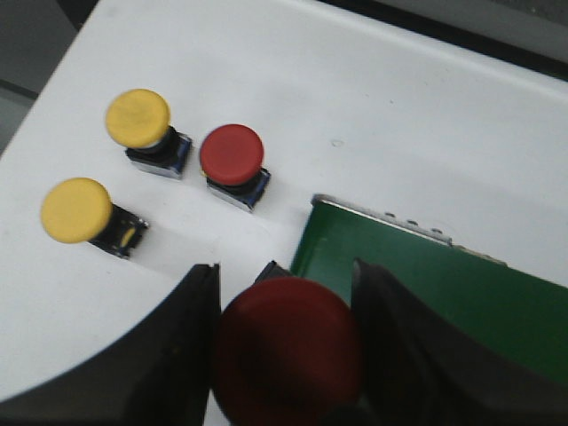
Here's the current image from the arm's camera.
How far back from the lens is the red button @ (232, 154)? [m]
0.253

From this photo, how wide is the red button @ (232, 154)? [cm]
3.7

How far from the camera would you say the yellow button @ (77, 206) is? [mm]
245

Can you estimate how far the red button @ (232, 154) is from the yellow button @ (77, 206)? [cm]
9.0

